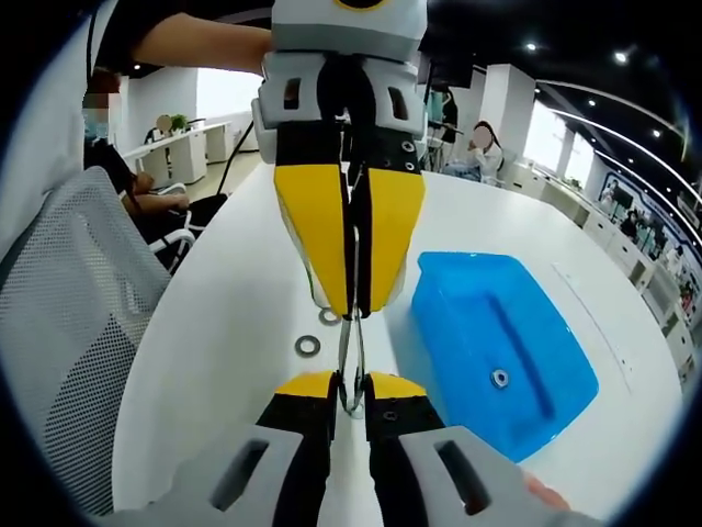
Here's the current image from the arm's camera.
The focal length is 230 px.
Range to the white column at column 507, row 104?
Maybe 244.7cm.
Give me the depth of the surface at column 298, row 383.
8.8cm.
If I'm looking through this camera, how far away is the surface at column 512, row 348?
Maybe 17.2cm.
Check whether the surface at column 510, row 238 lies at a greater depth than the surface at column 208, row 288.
yes
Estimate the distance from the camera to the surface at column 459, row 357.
The depth is 12.6cm.
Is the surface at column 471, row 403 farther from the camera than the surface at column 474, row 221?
no
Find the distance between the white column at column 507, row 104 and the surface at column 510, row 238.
approx 405.4cm
